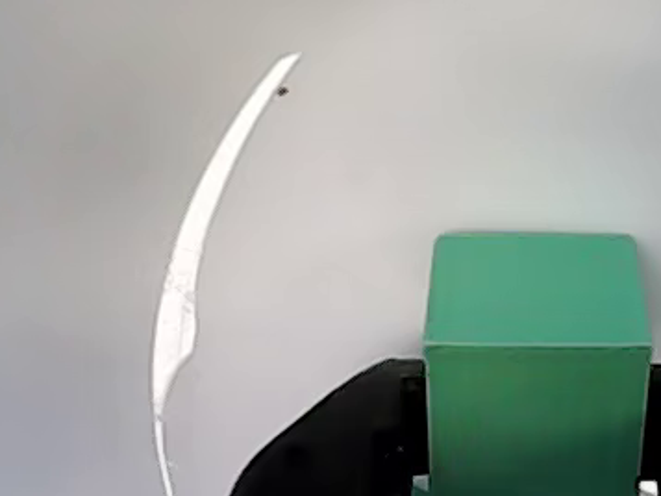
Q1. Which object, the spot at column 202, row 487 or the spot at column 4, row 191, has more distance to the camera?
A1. Between the spot at column 4, row 191 and the spot at column 202, row 487, the one that lies farther from the camera is the spot at column 202, row 487.

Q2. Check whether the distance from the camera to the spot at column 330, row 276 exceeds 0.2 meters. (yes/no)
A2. no

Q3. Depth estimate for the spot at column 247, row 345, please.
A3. The depth of the spot at column 247, row 345 is 0.127 meters.

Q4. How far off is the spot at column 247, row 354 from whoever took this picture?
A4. The range from the camera to the spot at column 247, row 354 is 0.128 meters.

